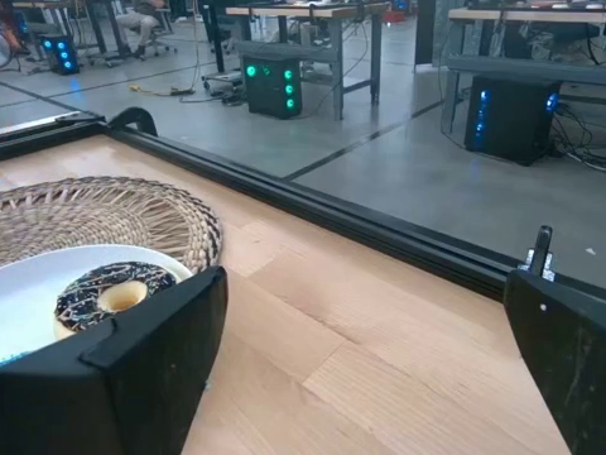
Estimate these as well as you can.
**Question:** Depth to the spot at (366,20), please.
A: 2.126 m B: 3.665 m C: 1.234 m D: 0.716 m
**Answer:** B

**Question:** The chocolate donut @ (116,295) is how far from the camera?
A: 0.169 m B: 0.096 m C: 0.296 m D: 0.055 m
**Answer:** C

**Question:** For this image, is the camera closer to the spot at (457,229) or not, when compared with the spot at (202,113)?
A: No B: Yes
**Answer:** B

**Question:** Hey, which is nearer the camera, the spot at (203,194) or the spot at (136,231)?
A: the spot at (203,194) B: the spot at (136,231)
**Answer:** B

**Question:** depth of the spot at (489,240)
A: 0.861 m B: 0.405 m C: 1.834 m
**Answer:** C

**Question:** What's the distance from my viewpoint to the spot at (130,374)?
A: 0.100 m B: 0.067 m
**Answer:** B

